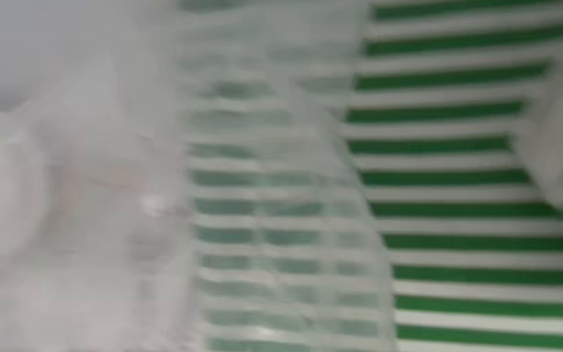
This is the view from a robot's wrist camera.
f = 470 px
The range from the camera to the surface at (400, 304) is 151 millimetres.
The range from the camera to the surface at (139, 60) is 192 millimetres.
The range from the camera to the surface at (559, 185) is 123 millimetres.
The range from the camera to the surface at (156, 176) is 185 millimetres.
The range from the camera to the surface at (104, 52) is 197 millimetres.
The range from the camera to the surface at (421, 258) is 150 millimetres.
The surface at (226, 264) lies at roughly 172 millimetres from the camera.
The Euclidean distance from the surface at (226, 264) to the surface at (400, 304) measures 64 millimetres.
